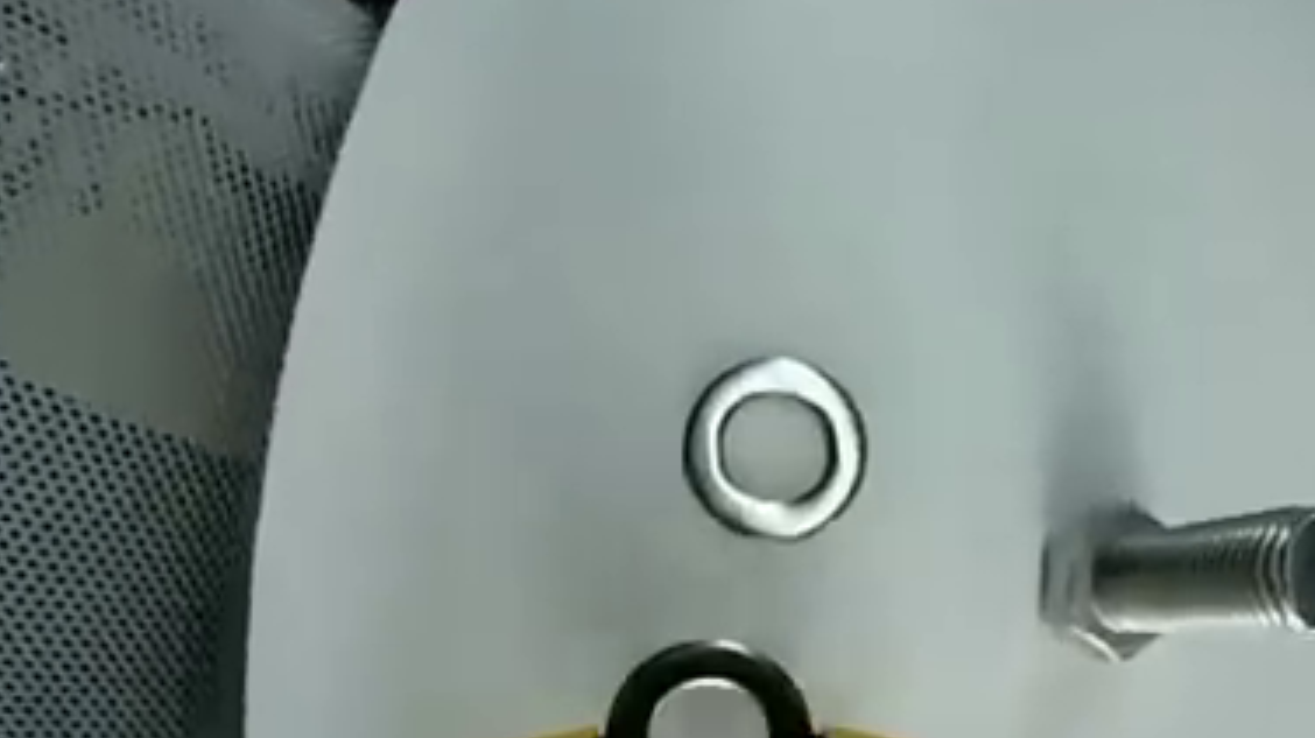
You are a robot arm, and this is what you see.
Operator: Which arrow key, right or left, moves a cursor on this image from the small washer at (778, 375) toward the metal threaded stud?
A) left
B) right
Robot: B
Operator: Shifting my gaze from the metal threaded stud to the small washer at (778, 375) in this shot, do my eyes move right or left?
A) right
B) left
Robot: B
